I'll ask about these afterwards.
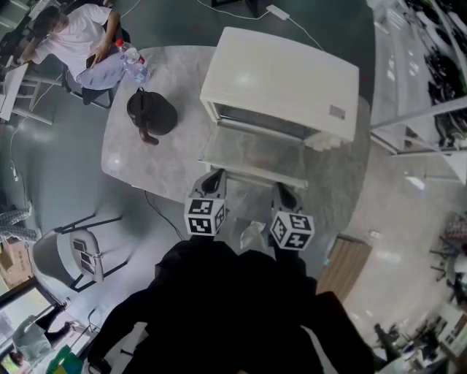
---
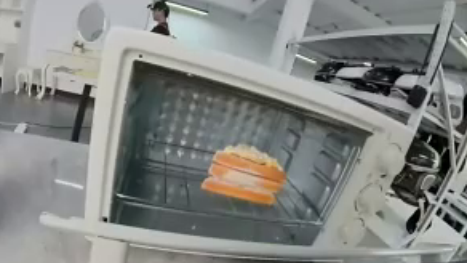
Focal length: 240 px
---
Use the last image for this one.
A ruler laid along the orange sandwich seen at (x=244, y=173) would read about 11.1 centimetres.
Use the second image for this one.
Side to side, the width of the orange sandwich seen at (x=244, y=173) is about 7.6 centimetres.
